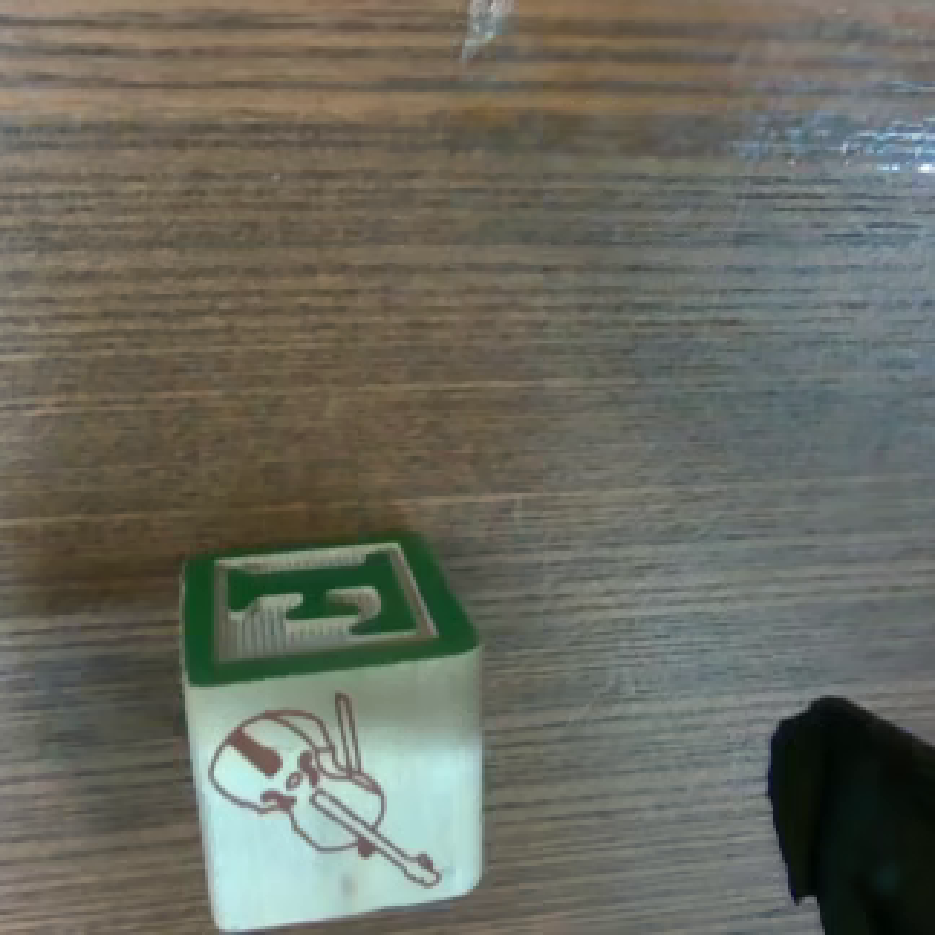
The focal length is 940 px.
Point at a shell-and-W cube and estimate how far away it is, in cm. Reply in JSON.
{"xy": [330, 630], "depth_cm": 9.8}
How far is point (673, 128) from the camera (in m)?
0.11
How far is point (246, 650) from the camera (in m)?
0.10
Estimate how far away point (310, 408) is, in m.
0.11
